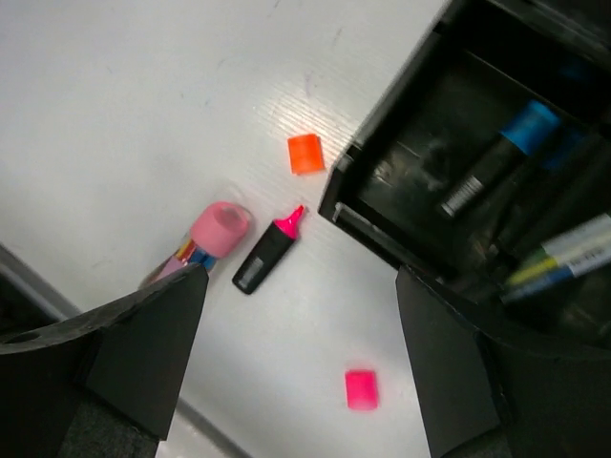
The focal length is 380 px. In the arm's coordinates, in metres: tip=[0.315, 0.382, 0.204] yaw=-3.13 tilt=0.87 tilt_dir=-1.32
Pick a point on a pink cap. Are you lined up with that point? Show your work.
Pink cap: pixel (223, 223)
Where the gripper would land, going straight down: (360, 244)
Error right in the image: about -0.119 m
Error up in the image: about 0.014 m
Image right, in the arm's axes = (cos(yaw), sin(yaw)) = (cos(-3.13), sin(-3.13)) = (-1.000, -0.012)
Image up, in the arm's axes = (-sin(yaw), cos(yaw)) = (0.012, -1.000)
Move = error right * image right + error up * image up = -0.119 * (-1.000, -0.012) + 0.014 * (0.012, -1.000) = (0.119, -0.013) m
Goal = tip + move = (0.315, 0.382) + (0.119, -0.013) = (0.434, 0.369) m
Length of the move = sqrt(0.119^2 + (-0.013)^2) = 0.120 m
Lined up (within 0.02 m)? 0.120 >= 0.02, so no
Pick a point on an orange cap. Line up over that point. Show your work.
Orange cap: pixel (304, 147)
Where the gripper would land, going straight down: (360, 244)
Error right in the image: about -0.053 m
Error up in the image: about 0.081 m
Image right, in the arm's axes = (cos(yaw), sin(yaw)) = (cos(-3.13), sin(-3.13)) = (-1.000, -0.012)
Image up, in the arm's axes = (-sin(yaw), cos(yaw)) = (0.012, -1.000)
Move = error right * image right + error up * image up = -0.053 * (-1.000, -0.012) + 0.081 * (0.012, -1.000) = (0.054, -0.080) m
Goal = tip + move = (0.315, 0.382) + (0.054, -0.080) = (0.369, 0.302) m
Length of the move = sqrt(0.054^2 + (-0.080)^2) = 0.097 m
Lined up to begin with (within 0.02 m)? 0.097 >= 0.02, so no
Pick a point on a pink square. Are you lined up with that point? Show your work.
Pink square: pixel (361, 385)
Where the gripper would land, going straight down: (360, 244)
Error right in the image: about -0.002 m
Error up in the image: about -0.127 m
Image right, in the arm's axes = (cos(yaw), sin(yaw)) = (cos(-3.13), sin(-3.13)) = (-1.000, -0.012)
Image up, in the arm's axes = (-sin(yaw), cos(yaw)) = (0.012, -1.000)
Move = error right * image right + error up * image up = -0.002 * (-1.000, -0.012) + (-0.127) * (0.012, -1.000) = (0.000, 0.127) m
Goal = tip + move = (0.315, 0.382) + (0.000, 0.127) = (0.315, 0.509) m
Length of the move = sqrt(0.000^2 + 0.127^2) = 0.127 m
Lined up (within 0.02 m)? 0.127 >= 0.02, so no
